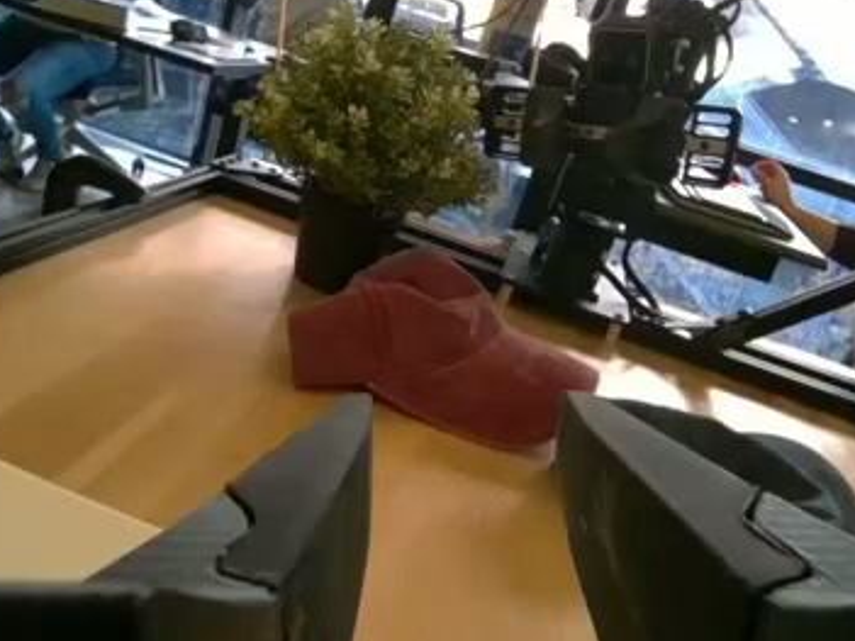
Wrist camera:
What advance is still needed to bring the fingertips level with the maroon hat? Report lengths in cm. Use a full sentence.
=> In the gripper's forward direction, the gap from the tips to the maroon hat measures 37.5 cm.
What side-to-side motion aligns the claw with the maroon hat? Report lengths in cm. Use a full sentence.
=> The left/right displacement of the maroon hat relative to the tool tip is 0.4 cm to the left.
